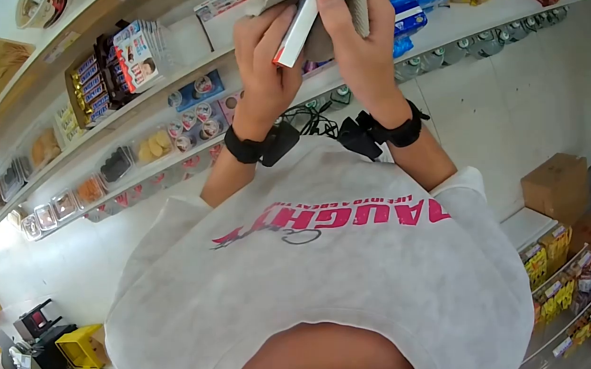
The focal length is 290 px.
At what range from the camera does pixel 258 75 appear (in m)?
0.244

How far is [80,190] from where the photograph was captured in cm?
113.2

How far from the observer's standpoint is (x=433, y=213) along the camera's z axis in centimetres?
28.9

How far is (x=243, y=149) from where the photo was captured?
0.361 meters

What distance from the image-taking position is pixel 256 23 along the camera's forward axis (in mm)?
222

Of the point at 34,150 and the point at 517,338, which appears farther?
the point at 34,150

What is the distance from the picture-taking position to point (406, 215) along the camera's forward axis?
0.301m

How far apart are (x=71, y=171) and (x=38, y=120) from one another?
61.6 centimetres

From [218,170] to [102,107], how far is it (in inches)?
21.66

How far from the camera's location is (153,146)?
1.060 m

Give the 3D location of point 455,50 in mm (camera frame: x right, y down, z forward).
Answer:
(886, -709, 1289)

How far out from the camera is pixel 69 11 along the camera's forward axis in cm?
36.9

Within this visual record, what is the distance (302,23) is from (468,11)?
1.287 meters

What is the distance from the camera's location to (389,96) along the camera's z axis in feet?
0.814

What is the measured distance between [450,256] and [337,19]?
0.747 ft

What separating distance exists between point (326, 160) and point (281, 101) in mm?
175

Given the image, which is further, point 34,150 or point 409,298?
point 34,150

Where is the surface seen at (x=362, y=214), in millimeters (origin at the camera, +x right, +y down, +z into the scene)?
(73, 33, 309)

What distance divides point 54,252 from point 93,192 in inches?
58.50

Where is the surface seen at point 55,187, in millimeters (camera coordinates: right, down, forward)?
(-1398, 50, 1279)
